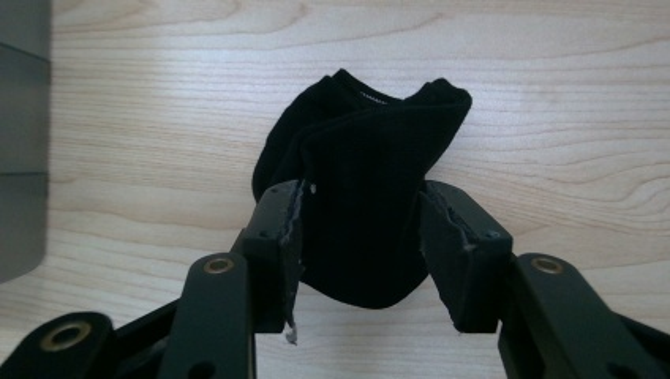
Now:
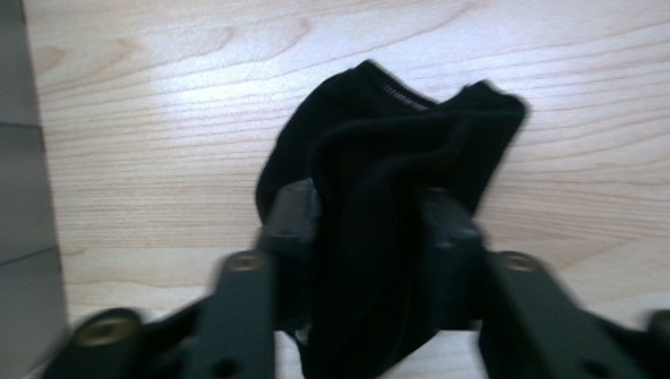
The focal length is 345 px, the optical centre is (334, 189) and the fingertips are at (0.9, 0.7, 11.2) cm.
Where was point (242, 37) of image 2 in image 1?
[247, 10]
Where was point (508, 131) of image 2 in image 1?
[456, 122]
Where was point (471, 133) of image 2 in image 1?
[427, 125]
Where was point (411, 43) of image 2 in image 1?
[389, 38]
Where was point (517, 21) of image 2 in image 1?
[475, 34]
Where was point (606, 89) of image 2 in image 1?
[538, 99]
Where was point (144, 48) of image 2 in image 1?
[158, 6]
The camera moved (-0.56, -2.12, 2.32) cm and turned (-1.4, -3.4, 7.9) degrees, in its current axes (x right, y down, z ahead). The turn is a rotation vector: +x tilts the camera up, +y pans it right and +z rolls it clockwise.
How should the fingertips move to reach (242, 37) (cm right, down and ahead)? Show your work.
Same point in image 1: (247, 10)
Lens distortion: small
Corrected for the turn = (247, 10) rotated by (1.4, 3.4, -7.9) degrees = (243, 14)
Parallax in y = 14 - 37 = -23 px
Pixels from centre = 14 - 189 = -175 px
Depth = (focal length × move down - pixels from centre × move ahead) / parallax = (345 × (-2.12) - (-175) × 2.32) / (-23) = (-731.4 - (-406)) / (-23) = -325.4 / (-23) = 14.1 cm
Right of the camera = (x - centre x) × depth / focal length = (242 - 334) × 14.1 / 345 = -3.8 cm
Down from the camera = (y - centre y) × depth / focal length = (37 - 189) × 14.1 / 345 = -6.2 cm
From the fingertips = (right, down, depth) - fingertips = (-3.8, -6.2, 14.1) - (0.9, 0.7, 11.2) = (-4.7, -6.9, 2.9) cm
Between the fingers? no
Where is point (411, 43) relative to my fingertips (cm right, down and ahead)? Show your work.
Same point in image 1: (389, 38)
Lens distortion: small
Corrected for the turn = (389, 38) rotated by (1.4, 3.4, -7.9) degrees = (388, 19)
Parallax in y = 19 - 43 = -24 px
Pixels from centre = 19 - 189 = -170 px
Depth = (focal length × move down - pixels from centre × move ahead) / parallax = (345 × (-2.12) - (-170) × 2.32) / (-24) = (-731.4 - (-394.4)) / (-24) = -337 / (-24) = 14.0 cm
Right of the camera = (x - centre x) × depth / focal length = (411 - 334) × 14.0 / 345 = 3.1 cm
Down from the camera = (y - centre y) × depth / focal length = (43 - 189) × 14.0 / 345 = -5.9 cm
From the fingertips = (right, down, depth) - fingertips = (3.1, -5.9, 14.0) - (0.9, 0.7, 11.2) = (2.2, -6.6, 2.8) cm
Between the fingers? no
